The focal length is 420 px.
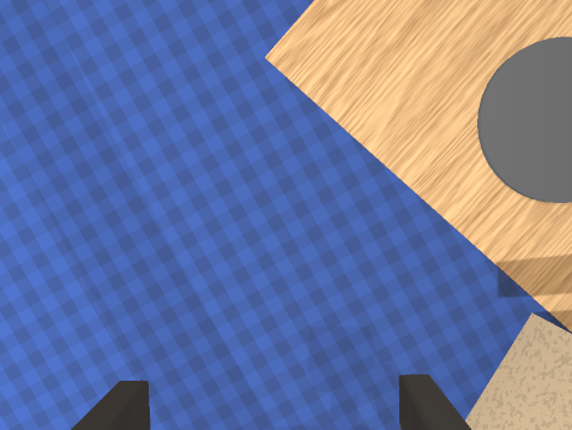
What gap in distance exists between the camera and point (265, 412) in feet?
0.81

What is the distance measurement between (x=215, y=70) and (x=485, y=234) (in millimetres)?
177

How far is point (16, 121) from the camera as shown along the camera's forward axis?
24.1 centimetres

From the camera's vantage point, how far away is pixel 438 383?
243 mm

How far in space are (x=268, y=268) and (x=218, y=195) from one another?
0.165ft

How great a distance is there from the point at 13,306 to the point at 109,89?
13.7 cm

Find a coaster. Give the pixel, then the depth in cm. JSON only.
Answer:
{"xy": [561, 120], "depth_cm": 22.6}

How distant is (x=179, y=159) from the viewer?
240 mm

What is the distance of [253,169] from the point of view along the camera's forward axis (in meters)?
0.24

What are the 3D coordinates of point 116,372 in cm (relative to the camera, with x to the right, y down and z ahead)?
(-9.8, 9.2, 24.8)

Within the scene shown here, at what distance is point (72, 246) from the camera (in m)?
0.24

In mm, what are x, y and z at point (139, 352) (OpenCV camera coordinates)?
(-85, 79, 247)

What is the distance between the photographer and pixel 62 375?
24.9cm

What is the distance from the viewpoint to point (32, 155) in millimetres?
242
